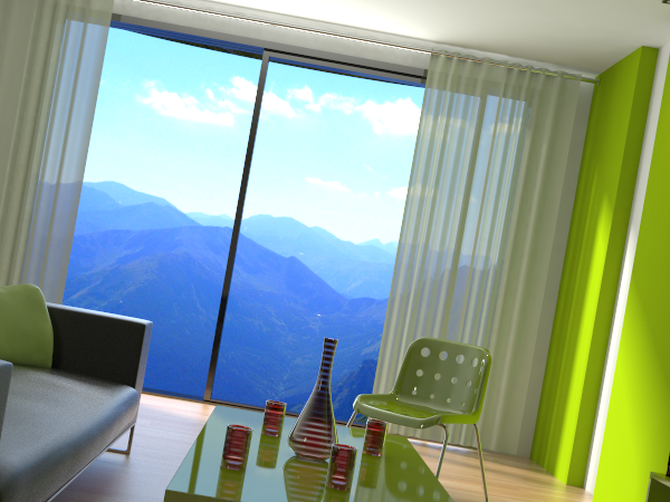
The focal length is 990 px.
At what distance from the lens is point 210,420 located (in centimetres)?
367

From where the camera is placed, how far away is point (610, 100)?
6364mm

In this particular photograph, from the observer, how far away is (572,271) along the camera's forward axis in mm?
6511

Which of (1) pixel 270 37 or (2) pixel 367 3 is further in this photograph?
(1) pixel 270 37

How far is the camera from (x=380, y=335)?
504 inches

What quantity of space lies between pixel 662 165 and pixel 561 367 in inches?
66.2

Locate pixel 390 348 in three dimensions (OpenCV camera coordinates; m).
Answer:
(0.37, 0.65, 6.56)

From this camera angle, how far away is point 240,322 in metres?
12.8

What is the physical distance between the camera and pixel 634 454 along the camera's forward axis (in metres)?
4.84

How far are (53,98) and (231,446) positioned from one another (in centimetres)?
434

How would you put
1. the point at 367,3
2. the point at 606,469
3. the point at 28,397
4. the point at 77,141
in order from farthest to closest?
the point at 77,141, the point at 367,3, the point at 606,469, the point at 28,397

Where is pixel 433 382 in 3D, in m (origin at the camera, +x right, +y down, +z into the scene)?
(0.48, 0.63, 4.77)

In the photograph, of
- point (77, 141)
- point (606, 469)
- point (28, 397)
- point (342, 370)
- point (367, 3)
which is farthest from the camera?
point (342, 370)

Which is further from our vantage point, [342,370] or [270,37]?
[342,370]

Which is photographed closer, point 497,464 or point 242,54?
point 497,464

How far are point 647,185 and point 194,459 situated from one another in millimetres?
3411

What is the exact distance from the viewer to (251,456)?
307cm

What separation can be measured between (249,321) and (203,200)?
5.51 feet

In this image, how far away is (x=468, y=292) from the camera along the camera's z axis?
6568 mm

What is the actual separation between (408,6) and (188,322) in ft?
24.9

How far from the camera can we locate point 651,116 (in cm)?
583

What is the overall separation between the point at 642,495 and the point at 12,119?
4.48 metres

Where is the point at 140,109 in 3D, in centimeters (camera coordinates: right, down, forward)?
(-247, -179, 1260)
